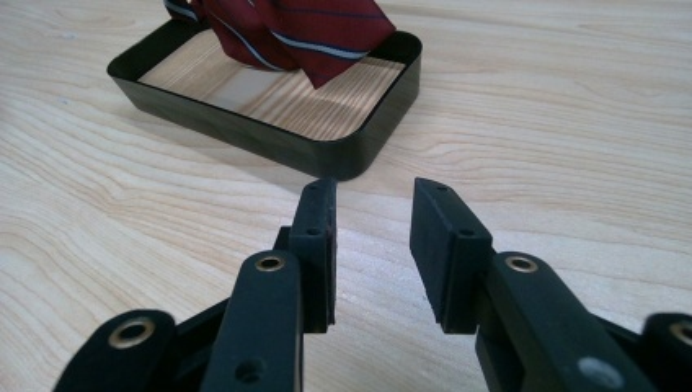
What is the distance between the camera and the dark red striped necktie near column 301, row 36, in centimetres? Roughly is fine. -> Roughly 18 centimetres from the viewpoint.
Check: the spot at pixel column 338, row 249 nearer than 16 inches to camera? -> Yes
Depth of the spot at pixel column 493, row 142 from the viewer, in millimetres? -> It's about 186 millimetres away.
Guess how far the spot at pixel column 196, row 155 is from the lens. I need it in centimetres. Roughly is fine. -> 22 centimetres, roughly.
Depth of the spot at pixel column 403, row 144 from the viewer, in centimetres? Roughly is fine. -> It's roughly 20 centimetres from the lens.
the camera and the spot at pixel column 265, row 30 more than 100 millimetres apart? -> Yes
